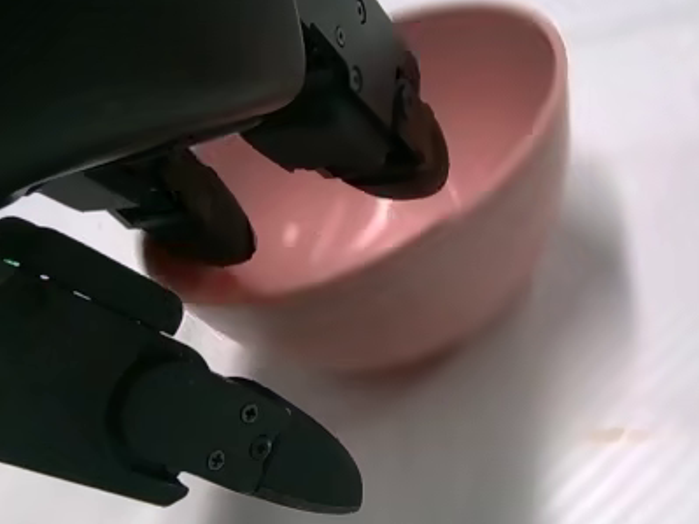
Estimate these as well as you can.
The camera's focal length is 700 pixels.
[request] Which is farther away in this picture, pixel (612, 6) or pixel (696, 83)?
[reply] Pixel (612, 6) is the farther one.
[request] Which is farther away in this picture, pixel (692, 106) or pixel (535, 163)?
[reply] Pixel (692, 106) is the farther one.
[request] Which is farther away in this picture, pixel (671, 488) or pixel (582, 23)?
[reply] Pixel (582, 23) is the farther one.
